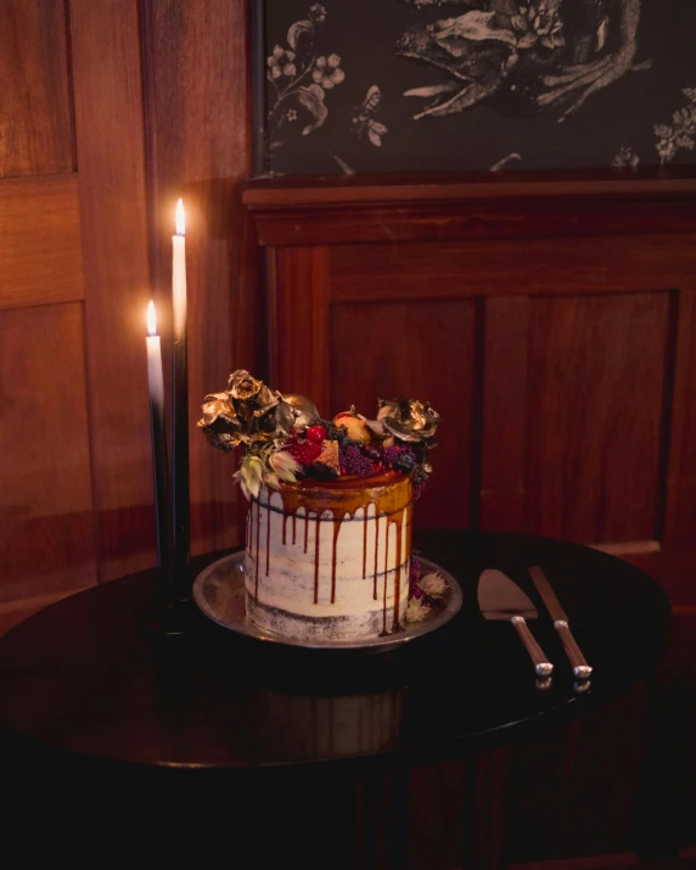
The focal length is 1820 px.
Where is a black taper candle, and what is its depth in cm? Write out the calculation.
Location: (179, 411)
Opposite edges: (179, 200), (183, 598)
Size in pixels = √((183 - 179)² + (598 - 200)²) = 398 px
Real size ≈ 37.8 cm
Distance from the camera = focal length · real size / size in pixels = 1820 · 37.8 / 398 = 172.9 cm
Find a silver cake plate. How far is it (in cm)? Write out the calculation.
Location: (235, 618)
Opposite edges: (194, 596), (447, 621)
Size in pixels = √((447 - 194)² + (621 - 596)²) = 254 px
Real size ≈ 25.4 cm
Distance from the camera = focal length · real size / size in pixels = 1820 · 25.4 / 254 = 182.0 cm
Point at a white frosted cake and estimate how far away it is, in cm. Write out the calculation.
Location: (327, 511)
Opposite edges: (247, 372), (369, 638)
Size in pixels = √((369 - 247)² + (638 - 372)²) = 293 px
Real size ≈ 27.5 cm
Distance from the camera = focal length · real size / size in pixels = 1820 · 27.5 / 293 = 170.8 cm
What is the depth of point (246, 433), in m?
1.722
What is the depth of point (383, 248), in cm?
230.8
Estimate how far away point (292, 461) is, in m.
1.692
